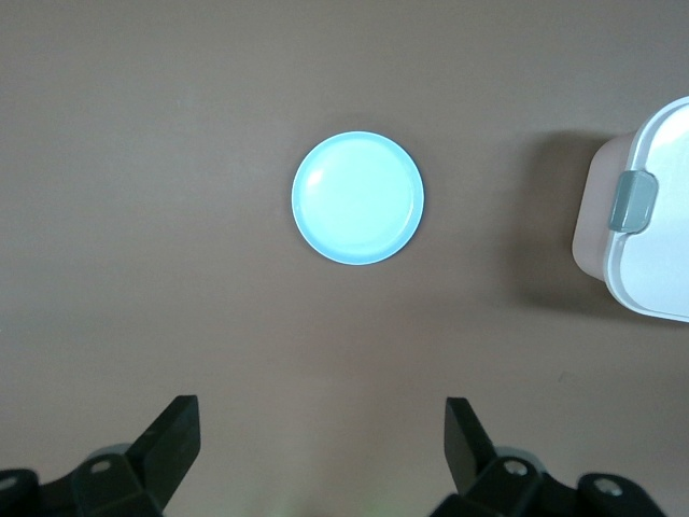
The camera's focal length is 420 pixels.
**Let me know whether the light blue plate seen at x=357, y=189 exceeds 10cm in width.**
Yes.

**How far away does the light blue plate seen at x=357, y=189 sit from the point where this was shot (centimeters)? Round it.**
Approximately 60cm.

